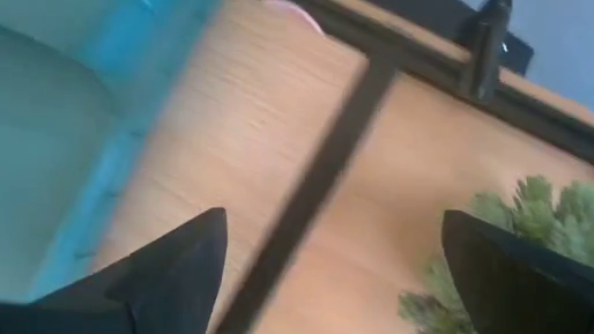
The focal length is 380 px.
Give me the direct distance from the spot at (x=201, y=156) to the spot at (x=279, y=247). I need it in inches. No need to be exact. 3 inches.
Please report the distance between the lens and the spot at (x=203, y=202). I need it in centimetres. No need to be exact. 27 centimetres.
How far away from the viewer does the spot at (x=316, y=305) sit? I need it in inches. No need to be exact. 10 inches.
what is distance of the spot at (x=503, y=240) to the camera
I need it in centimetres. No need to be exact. 8 centimetres.
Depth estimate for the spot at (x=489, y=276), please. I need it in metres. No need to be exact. 0.08 metres.
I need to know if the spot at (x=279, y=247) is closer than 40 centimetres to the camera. Yep.
